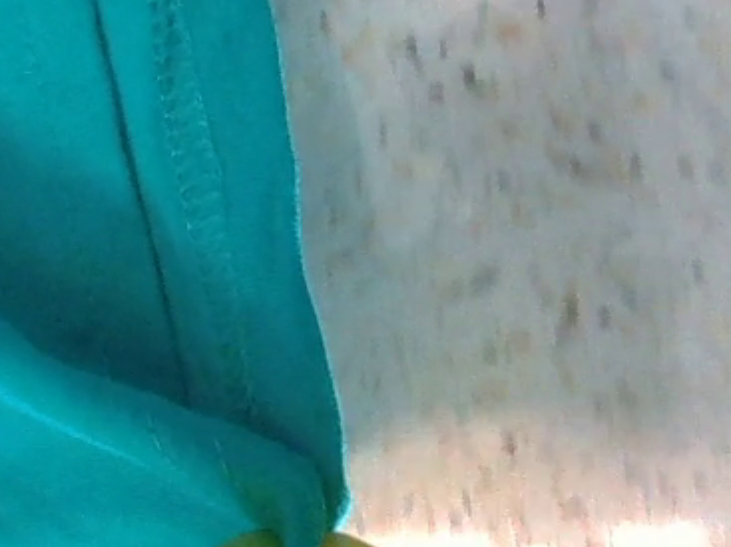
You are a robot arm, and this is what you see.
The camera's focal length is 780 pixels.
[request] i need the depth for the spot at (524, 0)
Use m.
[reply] 0.102 metres
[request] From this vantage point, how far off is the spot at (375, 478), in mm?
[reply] 119 millimetres
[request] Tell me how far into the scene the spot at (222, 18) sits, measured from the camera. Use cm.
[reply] 10.4 centimetres
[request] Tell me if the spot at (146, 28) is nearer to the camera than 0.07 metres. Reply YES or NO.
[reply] NO
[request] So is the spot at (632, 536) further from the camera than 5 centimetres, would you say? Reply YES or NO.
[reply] YES
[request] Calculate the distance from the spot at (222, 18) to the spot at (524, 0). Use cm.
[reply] 4.0 centimetres
